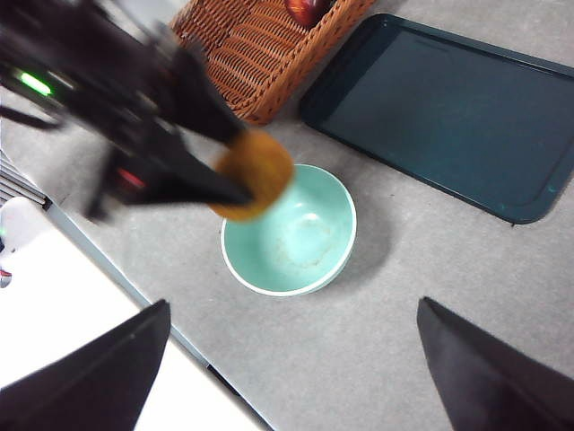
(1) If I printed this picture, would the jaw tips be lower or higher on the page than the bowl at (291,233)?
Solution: lower
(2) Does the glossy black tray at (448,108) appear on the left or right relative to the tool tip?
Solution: right
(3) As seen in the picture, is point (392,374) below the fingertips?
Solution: yes
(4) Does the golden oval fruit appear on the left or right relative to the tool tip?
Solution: left
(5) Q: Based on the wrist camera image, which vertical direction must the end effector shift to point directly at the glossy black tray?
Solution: up
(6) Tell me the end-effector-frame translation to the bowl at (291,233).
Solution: 0.4 cm to the left, 8.9 cm down, 25.9 cm forward
